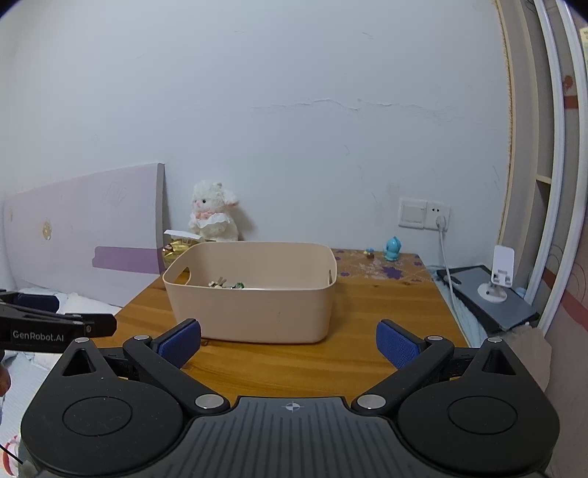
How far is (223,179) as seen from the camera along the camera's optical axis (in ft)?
2.70

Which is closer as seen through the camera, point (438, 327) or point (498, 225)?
point (438, 327)

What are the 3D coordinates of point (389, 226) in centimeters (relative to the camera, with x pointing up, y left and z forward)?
(9.7, -30.0, 80.1)

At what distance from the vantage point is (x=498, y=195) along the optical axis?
2.281 ft

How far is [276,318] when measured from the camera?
410 mm

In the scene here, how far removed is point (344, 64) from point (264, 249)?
0.58m

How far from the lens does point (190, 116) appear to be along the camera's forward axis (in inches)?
29.66

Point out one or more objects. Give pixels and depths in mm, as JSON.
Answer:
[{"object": "wall socket", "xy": [437, 217], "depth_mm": 758}]

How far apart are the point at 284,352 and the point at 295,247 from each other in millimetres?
226

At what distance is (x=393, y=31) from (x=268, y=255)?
0.74 meters

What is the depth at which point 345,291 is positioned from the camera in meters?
0.61

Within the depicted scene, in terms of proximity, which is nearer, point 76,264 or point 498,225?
point 498,225

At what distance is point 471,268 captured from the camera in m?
0.76

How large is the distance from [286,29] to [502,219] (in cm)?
91.5

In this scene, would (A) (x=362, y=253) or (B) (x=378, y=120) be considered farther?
(A) (x=362, y=253)

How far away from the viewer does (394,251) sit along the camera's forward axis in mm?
747

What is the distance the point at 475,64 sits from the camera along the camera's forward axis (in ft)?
1.78

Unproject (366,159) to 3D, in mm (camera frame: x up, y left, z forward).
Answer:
(285, -217, 736)
